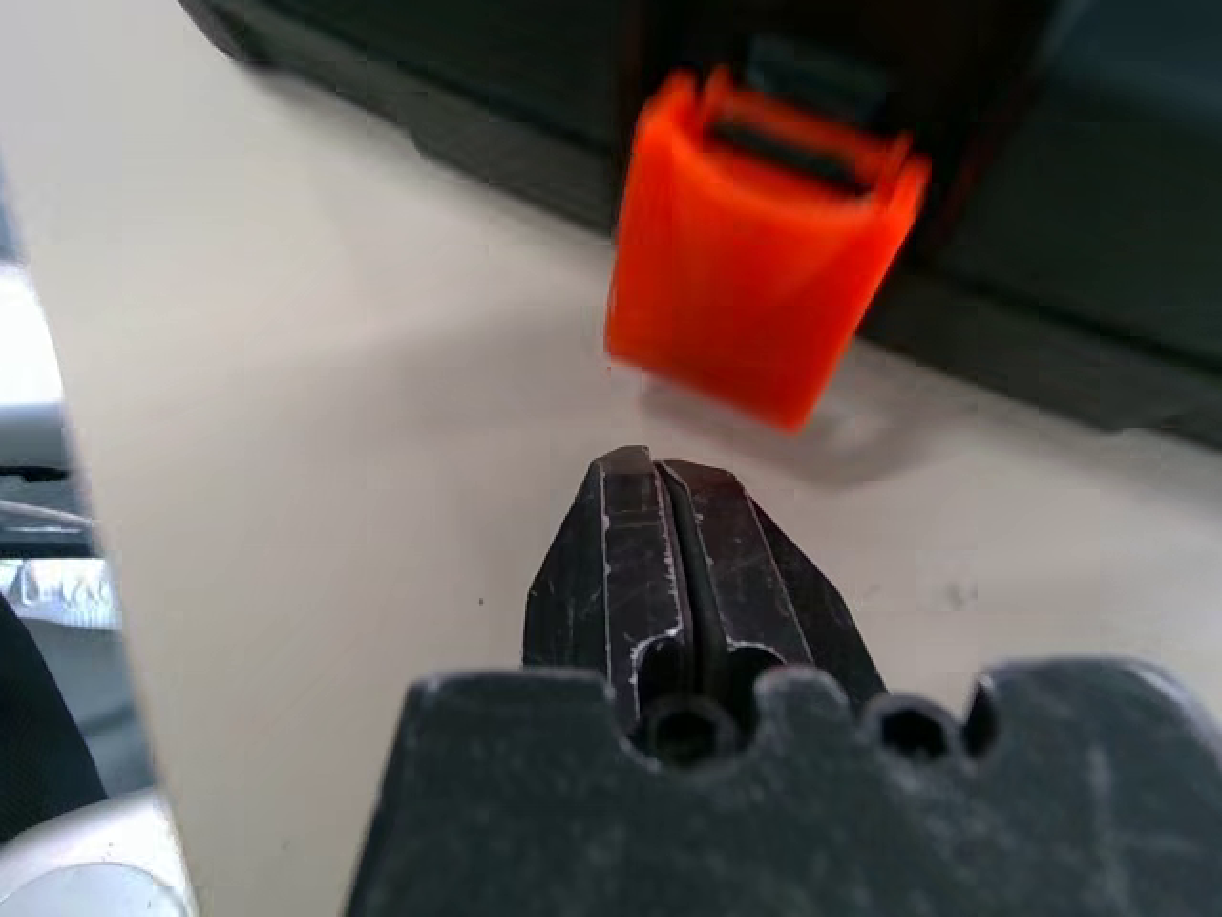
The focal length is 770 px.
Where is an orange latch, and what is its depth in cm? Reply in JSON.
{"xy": [758, 247], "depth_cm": 7.3}
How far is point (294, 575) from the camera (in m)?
0.106
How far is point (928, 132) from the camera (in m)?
0.075
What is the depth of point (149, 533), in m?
0.109
